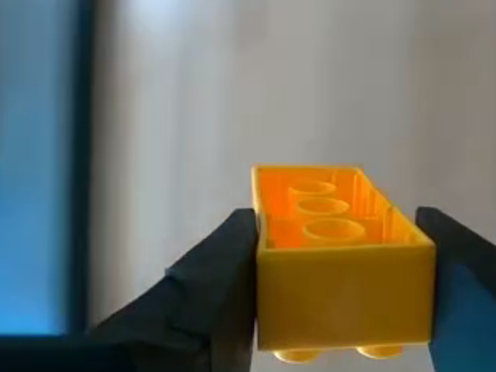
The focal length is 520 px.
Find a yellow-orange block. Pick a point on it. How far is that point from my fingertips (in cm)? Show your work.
Where the fingertips would meet: at (339, 237), depth: about 11.0 cm
Yellow-orange block: at (339, 266), depth: about 8.5 cm
Forward = object depth - fingertip depth = 8.5 - 11.0 = -2.5 cm
Right of the fingertips: about -0.2 cm
Down from the fingertips: about 0.0 cm
Straight-line distance = sqrt(forward^2 + right^2 + down^2) = sqrt((-2.5)^2 + (-0.2)^2 + 0.0^2) = 2.5 cm
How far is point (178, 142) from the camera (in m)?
0.33
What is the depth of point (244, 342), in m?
0.08
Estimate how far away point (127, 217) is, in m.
0.37
